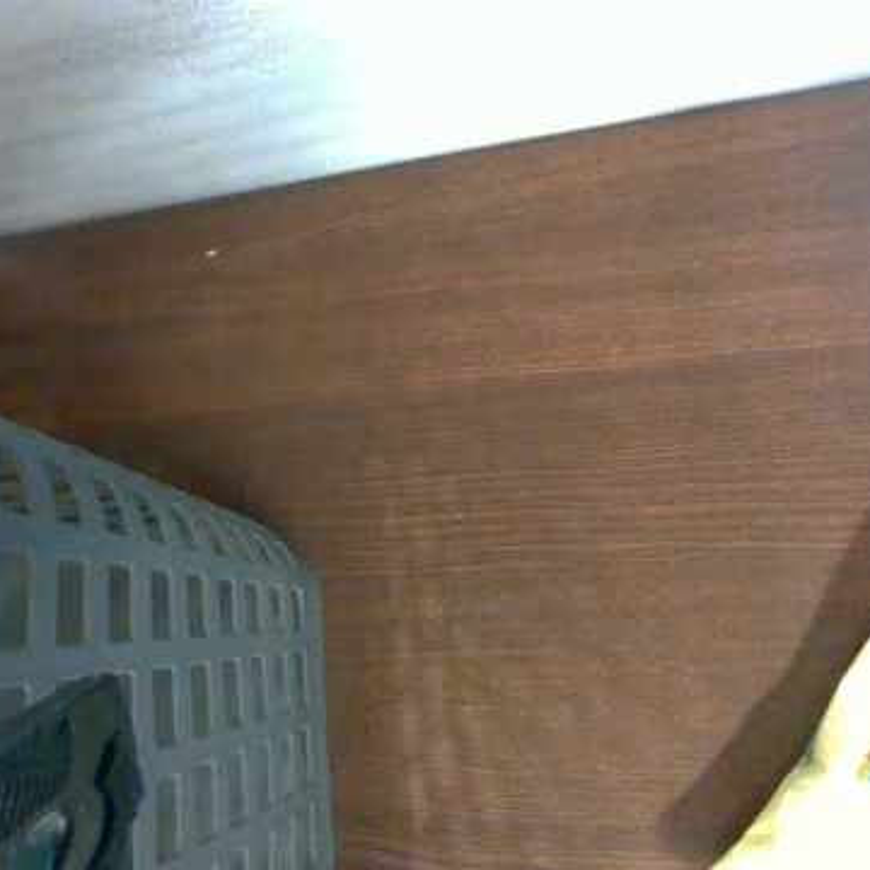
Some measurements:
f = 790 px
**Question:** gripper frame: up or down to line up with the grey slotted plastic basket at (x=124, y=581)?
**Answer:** down

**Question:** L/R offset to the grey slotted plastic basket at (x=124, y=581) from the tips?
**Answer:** left 14.5 cm

